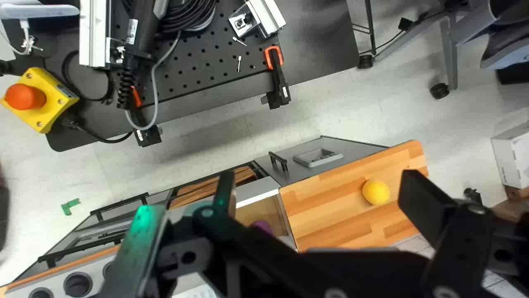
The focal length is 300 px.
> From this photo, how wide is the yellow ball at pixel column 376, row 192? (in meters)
0.061 meters
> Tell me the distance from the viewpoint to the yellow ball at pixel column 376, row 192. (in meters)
0.712 meters
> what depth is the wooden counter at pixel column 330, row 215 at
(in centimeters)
74.4 centimeters
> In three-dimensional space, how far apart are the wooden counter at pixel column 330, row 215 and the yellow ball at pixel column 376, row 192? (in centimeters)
12.3 centimeters
